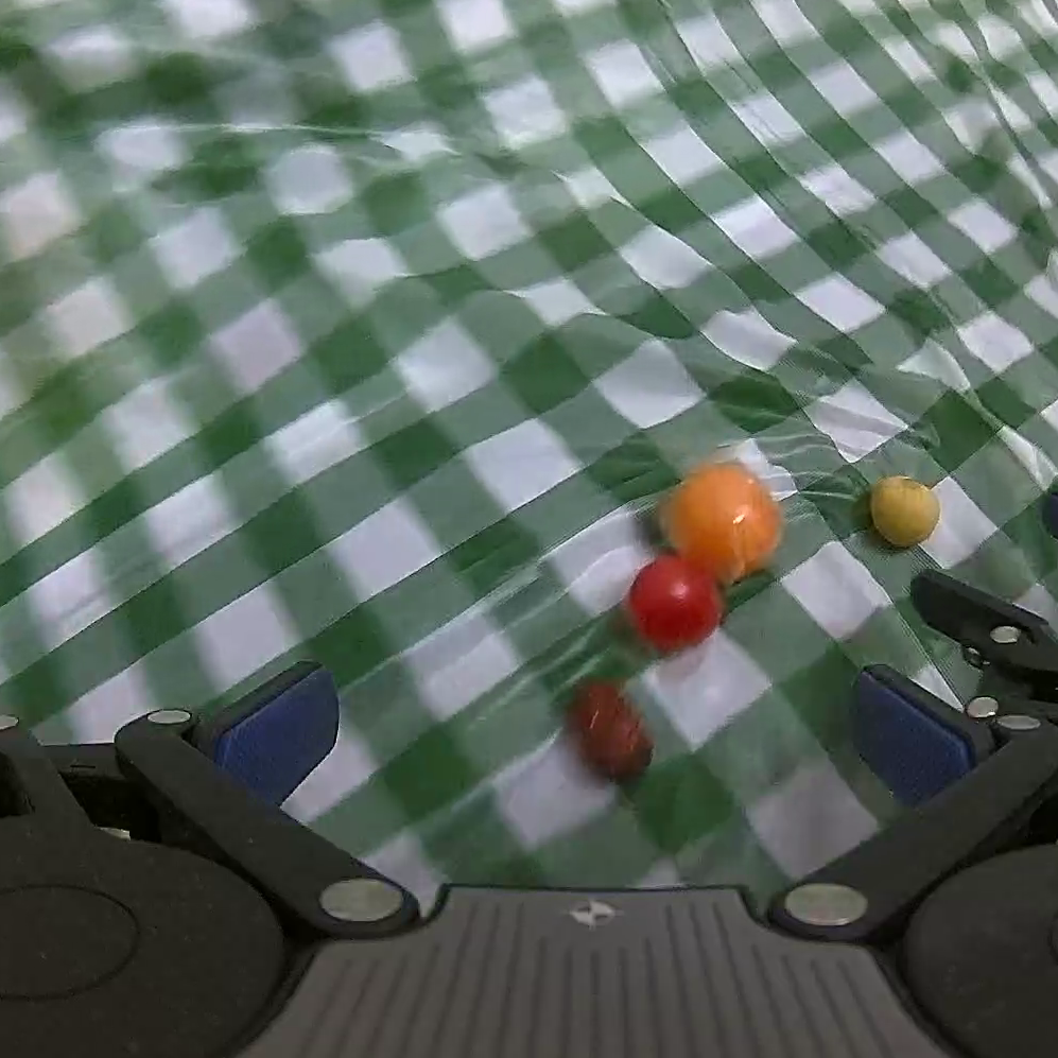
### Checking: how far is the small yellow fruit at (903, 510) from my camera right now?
Roughly 26.7cm

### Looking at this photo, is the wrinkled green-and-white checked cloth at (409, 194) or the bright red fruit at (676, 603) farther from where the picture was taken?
The wrinkled green-and-white checked cloth

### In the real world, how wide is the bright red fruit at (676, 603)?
Roughly 3.1cm

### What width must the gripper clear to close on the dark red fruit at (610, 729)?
Roughly 2.3cm

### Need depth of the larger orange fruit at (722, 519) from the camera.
Roughly 25.2cm

